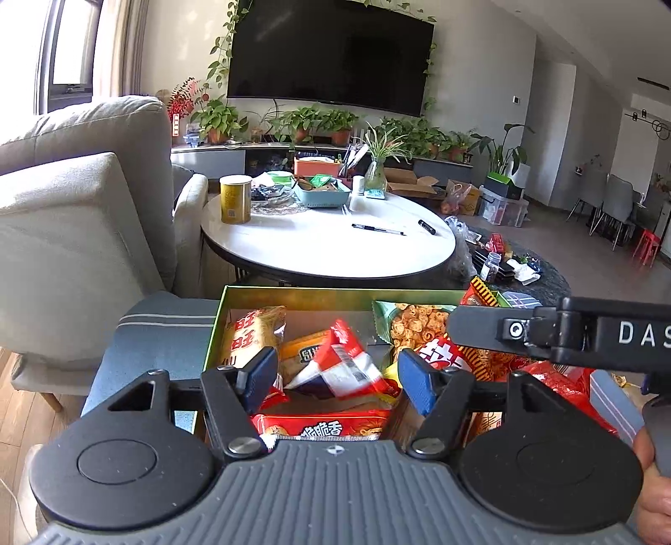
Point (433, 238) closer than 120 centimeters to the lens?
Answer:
Yes
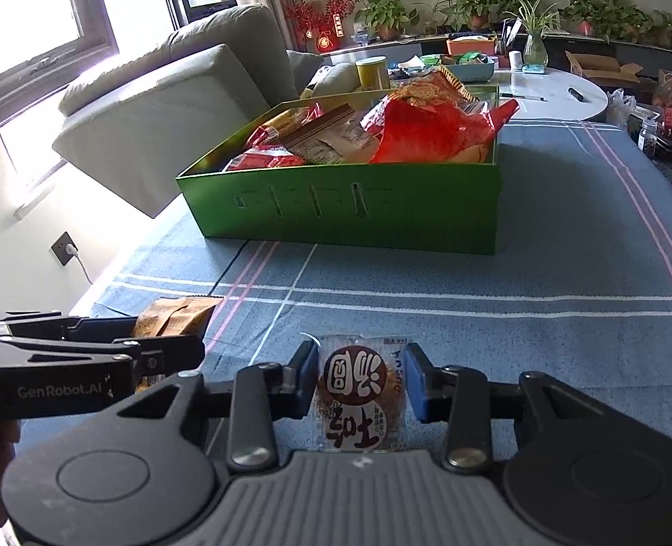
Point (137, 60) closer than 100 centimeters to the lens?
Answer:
Yes
